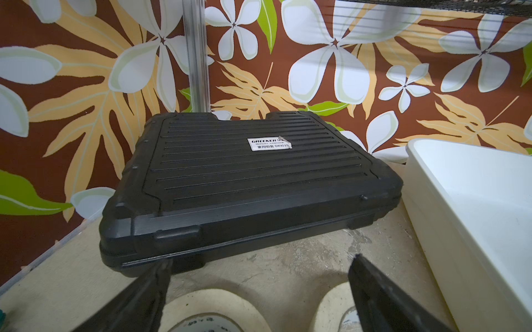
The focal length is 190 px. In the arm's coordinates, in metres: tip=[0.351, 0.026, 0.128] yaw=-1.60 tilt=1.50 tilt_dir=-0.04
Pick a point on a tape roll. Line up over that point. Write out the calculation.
Tape roll: at (215, 310)
Spot straight below the gripper: (257, 312)
Error right in the picture ≈ -0.032 m
Error up in the picture ≈ 0.017 m
Picture right, in the arm's axes = (cos(yaw), sin(yaw)) = (cos(-1.60), sin(-1.60)) = (-0.029, -1.000)
Picture up, in the arm's axes = (-sin(yaw), cos(yaw)) = (1.000, -0.029)
Move = error right · picture right + error up · picture up = -0.032 · (-0.029, -1.000) + 0.017 · (1.000, -0.029) = (0.018, 0.032) m
Target = tip + move = (0.351, 0.026) + (0.018, 0.032) = (0.369, 0.058) m
Distance to move = √(0.018² + 0.032²) = 0.037 m
Already lined up (within 0.02 m)? 0.037 ≥ 0.02, so no
